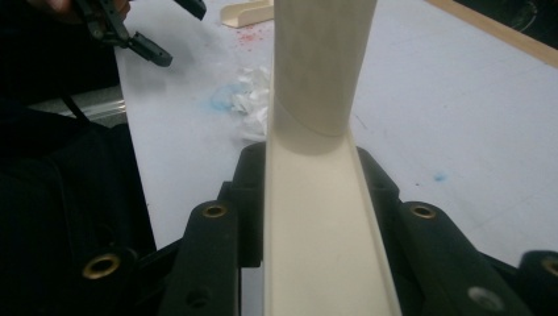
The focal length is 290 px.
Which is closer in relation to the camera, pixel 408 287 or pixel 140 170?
pixel 408 287

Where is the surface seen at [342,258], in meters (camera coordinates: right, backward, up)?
(0.015, -0.068, -0.024)

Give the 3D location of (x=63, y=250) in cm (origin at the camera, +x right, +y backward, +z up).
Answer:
(-16.9, -22.3, -7.3)

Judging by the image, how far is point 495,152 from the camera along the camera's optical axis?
0.862 feet

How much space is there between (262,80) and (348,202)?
0.266 metres

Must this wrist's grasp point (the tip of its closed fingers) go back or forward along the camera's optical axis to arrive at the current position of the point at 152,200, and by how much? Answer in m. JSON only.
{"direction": "forward", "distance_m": 0.108}

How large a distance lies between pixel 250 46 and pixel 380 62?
16.7cm

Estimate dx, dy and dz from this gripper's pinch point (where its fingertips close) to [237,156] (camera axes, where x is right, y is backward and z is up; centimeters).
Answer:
(-4.5, -13.9, 0.8)

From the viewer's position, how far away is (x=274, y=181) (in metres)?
0.083

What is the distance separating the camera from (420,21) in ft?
1.423

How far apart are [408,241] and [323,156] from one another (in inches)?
1.40

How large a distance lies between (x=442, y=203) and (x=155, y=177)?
0.232 m

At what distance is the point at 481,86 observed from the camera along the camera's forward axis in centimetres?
33.0

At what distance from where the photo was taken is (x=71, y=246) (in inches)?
8.86

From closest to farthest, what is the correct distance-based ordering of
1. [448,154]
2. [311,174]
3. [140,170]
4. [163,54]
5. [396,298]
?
[396,298], [311,174], [140,170], [448,154], [163,54]

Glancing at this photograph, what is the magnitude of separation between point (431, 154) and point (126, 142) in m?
0.318

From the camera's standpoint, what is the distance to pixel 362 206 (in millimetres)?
78

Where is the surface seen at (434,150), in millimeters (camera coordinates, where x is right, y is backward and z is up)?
(144, -262, 6)

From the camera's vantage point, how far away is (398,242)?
0.232 ft

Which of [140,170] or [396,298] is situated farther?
[140,170]

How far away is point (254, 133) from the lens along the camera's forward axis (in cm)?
26.5

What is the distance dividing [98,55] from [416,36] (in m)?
1.348

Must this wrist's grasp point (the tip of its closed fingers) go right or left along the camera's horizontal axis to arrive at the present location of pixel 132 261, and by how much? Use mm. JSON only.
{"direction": "left", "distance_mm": 40}

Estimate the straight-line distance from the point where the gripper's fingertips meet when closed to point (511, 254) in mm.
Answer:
188

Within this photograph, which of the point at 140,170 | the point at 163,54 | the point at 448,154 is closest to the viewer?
the point at 140,170

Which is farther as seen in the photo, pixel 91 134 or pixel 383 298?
pixel 91 134

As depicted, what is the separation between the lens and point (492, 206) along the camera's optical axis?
0.739 ft
